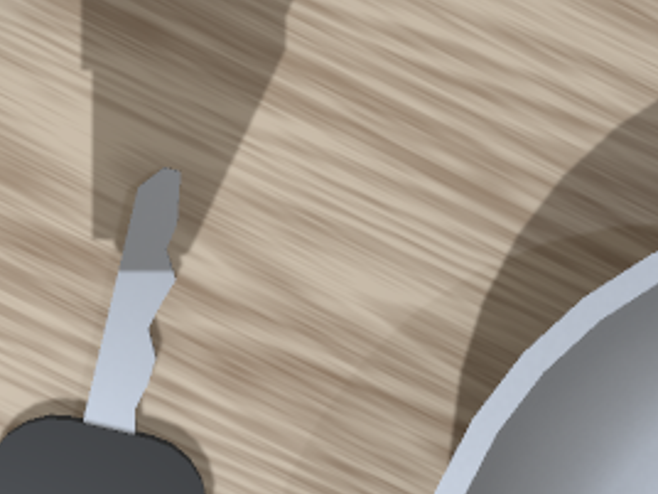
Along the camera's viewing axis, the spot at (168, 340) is 202 mm out.
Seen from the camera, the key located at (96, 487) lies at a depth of 200 mm.
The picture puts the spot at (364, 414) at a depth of 205 mm.
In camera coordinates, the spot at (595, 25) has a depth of 203 mm.
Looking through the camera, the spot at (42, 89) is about 198 mm away.
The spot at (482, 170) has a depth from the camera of 203 mm.
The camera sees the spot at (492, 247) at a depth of 204 mm.
